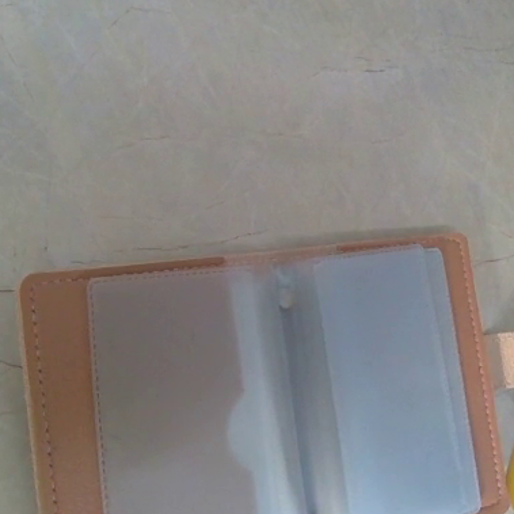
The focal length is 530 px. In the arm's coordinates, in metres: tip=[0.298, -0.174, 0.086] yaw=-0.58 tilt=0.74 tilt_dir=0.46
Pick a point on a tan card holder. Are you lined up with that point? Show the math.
Tan card holder: pixel (54, 407)
Where the gripper would land if lowered vertically: (143, 417)
Gap right in the picture ≈ -0.024 m
Gap up in the picture ≈ 0.004 m
Picture right, in the arm's axes = (cos(yaw), sin(yaw)) = (cos(-0.58), sin(-0.58)) = (0.836, -0.548)
Picture up, in the arm's axes = (-sin(yaw), cos(yaw)) = (0.548, 0.836)
Move = gap right · picture right + gap up · picture up = -0.024 · (0.836, -0.548) + 0.004 · (0.548, 0.836) = (-0.018, 0.016) m
Target = tip + move = (0.298, -0.174) + (-0.018, 0.016) = (0.280, -0.158) m
Length of the move = √((-0.018)² + 0.016²) = 0.024 m
Lined up (within 0.02 m)? 0.024 ≥ 0.02, so no
